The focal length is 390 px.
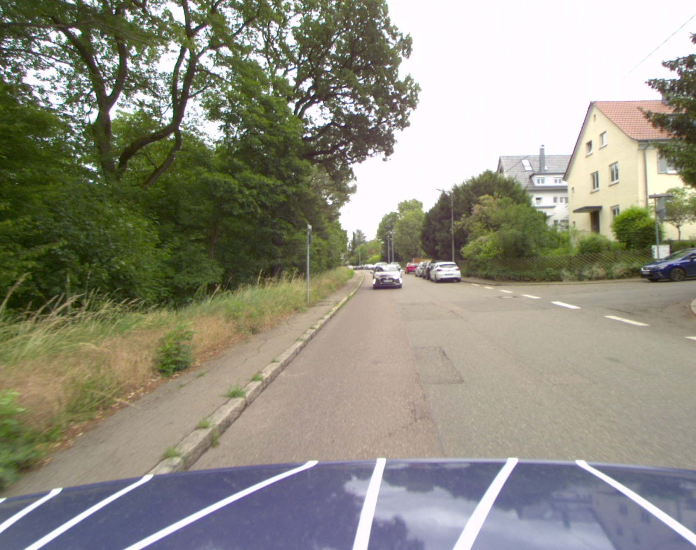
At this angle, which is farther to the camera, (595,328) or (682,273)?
(682,273)

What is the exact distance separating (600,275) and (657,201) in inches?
322

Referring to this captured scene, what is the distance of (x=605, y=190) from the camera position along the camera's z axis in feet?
85.9

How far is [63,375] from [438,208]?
3700 centimetres

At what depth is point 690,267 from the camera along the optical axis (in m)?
15.3

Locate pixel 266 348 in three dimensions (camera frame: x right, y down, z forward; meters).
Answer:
(-1.51, 1.41, 7.72)

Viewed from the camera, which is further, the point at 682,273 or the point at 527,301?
the point at 682,273

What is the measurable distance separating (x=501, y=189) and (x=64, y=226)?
32053mm

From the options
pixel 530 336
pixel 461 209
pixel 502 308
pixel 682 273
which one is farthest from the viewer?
pixel 461 209

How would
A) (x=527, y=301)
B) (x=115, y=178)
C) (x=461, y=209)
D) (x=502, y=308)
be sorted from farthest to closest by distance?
(x=461, y=209)
(x=115, y=178)
(x=527, y=301)
(x=502, y=308)

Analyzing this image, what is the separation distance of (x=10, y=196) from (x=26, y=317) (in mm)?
3768

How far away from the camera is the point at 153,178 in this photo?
23.7 m

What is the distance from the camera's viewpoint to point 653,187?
22.3 meters

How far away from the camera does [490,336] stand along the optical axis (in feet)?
26.1

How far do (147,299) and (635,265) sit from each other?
2160cm

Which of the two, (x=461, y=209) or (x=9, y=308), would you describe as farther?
(x=461, y=209)

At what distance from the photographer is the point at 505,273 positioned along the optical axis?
913 inches

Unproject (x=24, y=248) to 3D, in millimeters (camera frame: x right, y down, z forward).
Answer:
(-7486, -639, 9832)

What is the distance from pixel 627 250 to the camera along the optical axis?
21.0 metres

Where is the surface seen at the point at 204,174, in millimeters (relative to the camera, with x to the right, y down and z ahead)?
(-5181, -3742, 14837)

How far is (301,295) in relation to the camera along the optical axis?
551 inches

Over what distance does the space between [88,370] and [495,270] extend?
23.5 m

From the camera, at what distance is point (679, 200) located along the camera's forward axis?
1910 centimetres
